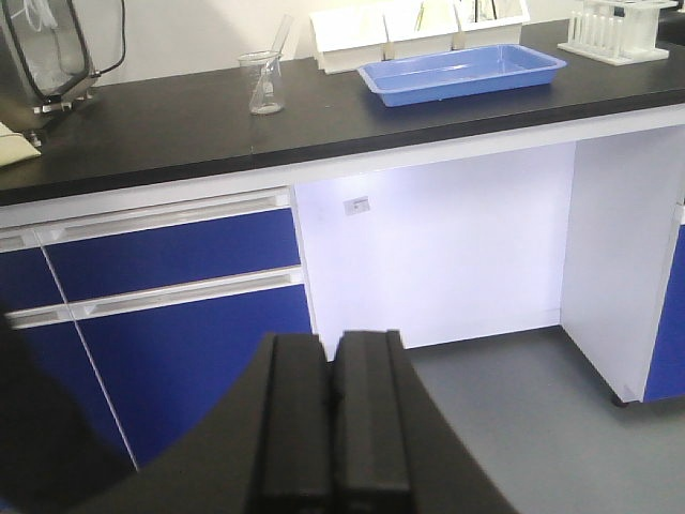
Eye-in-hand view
In this image, the depth of the blue cabinet fronts @ (172, 257) is roughly 85.2 centimeters.
The range from the camera to the spot at (638, 414) is 114.6 centimeters.
Depth comparison of the spot at (225, 362) and the spot at (495, 347): the farther is the spot at (495, 347).
The nearer to the camera, of the spot at (457, 345) and the spot at (263, 328), is the spot at (263, 328).
In this image, the depth of the spot at (504, 201) is roughly 125.5 centimeters.
Going straight from the spot at (623, 154) to the blue cabinet fronts @ (172, 257) covers 85.9 centimeters.
